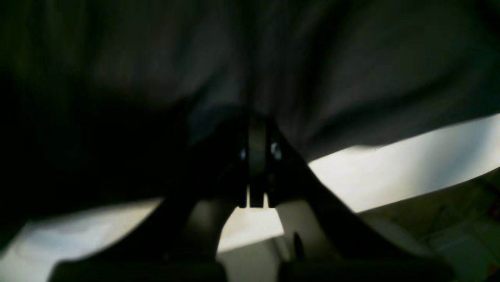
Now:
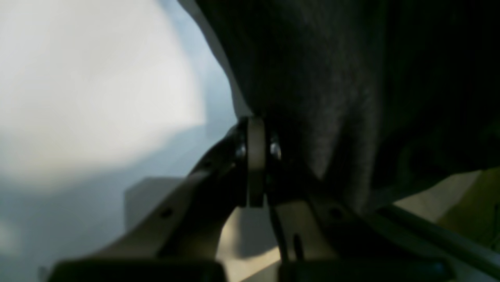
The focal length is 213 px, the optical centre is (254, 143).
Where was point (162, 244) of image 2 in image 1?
on the gripper
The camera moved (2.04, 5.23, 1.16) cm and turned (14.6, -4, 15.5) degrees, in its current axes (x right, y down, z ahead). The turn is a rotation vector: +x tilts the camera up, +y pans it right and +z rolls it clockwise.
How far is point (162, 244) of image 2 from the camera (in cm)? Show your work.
Same point in image 1: it moves with the camera, so can't triangulate
Estimated depth ≈ 5.3 cm
